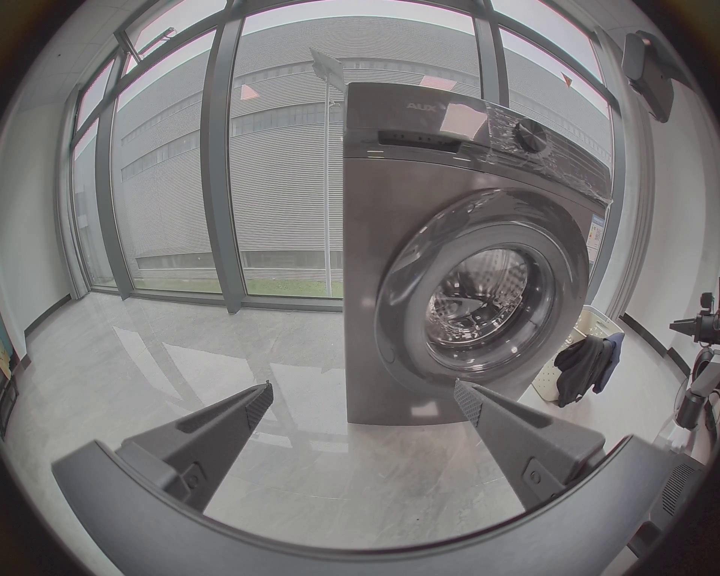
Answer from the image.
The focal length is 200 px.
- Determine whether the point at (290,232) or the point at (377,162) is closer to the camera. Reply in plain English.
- Of the point at (290,232) and the point at (377,162), nearest the camera position is the point at (377,162).
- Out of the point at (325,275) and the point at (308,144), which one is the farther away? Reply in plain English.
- Comparing the point at (308,144) and the point at (325,275), the more distant object is the point at (325,275).
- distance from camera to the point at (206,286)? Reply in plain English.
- In this image, the depth of the point at (206,286) is roughly 119.3 centimetres.
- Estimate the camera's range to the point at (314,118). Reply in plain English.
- The distance from the camera to the point at (314,118) is 77.5 centimetres.
